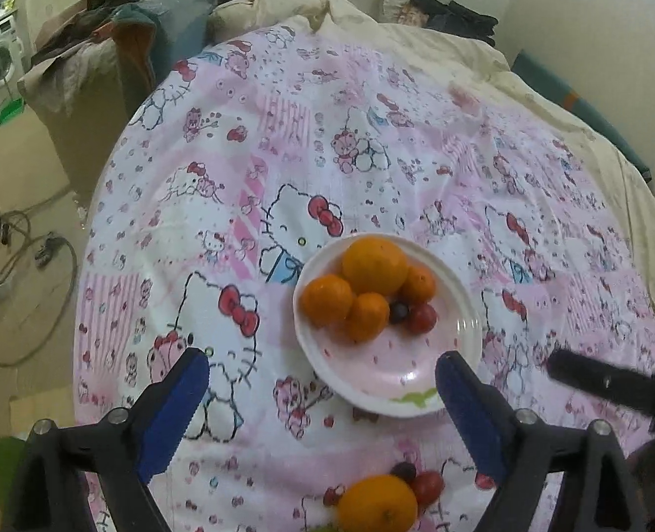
Q1. From the camera, how far is pixel (505,47)?
A1. 105.5 centimeters

Q2. What distance separates pixel (204,283) from pixel (484,481)?
A2. 32.5 centimeters

Q3. Taking depth into account, what's the distance between pixel (377,310) and pixel (262,106)?
A3. 33.7 centimeters

Q4. From the camera's point of view, is pixel (377,310) or pixel (225,171) farther away?
A4. Pixel (225,171)

